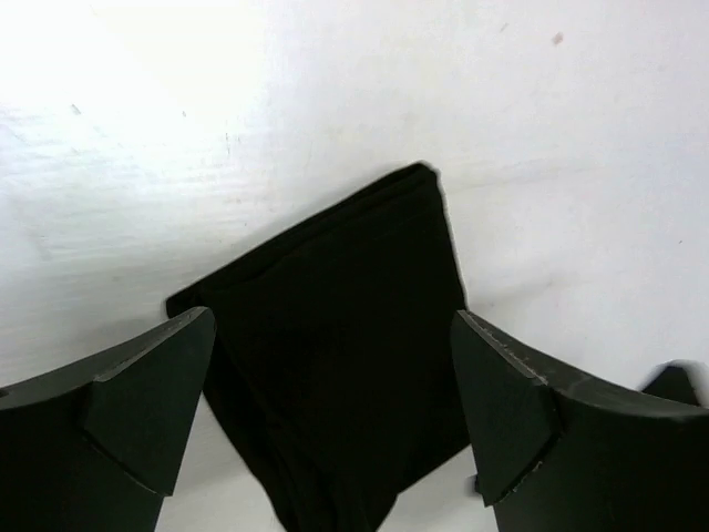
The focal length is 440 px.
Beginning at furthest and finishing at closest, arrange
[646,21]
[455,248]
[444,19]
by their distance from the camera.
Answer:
[646,21] → [455,248] → [444,19]

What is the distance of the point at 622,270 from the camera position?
1.260ft

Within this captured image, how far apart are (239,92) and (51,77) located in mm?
71

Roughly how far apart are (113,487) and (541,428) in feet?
0.281

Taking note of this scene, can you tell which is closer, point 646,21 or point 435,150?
point 435,150

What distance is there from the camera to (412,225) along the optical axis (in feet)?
0.835

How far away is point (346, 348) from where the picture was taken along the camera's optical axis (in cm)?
24.9

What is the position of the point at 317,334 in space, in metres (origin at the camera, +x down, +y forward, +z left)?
(0.035, 0.238, 0.016)

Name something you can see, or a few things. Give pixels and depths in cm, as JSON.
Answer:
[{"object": "clothing", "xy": [343, 333], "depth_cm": 24.6}]

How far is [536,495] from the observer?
8.3 cm

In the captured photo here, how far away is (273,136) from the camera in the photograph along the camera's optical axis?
0.207 m

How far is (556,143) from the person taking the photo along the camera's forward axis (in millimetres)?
309

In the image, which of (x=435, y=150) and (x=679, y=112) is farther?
(x=679, y=112)

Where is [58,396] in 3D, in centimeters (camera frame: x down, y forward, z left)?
(2.2, 7.4, 4.9)

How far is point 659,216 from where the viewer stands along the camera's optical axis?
0.400 m

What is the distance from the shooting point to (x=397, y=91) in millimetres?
235

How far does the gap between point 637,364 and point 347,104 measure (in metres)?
0.399

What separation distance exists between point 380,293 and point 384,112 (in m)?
0.100
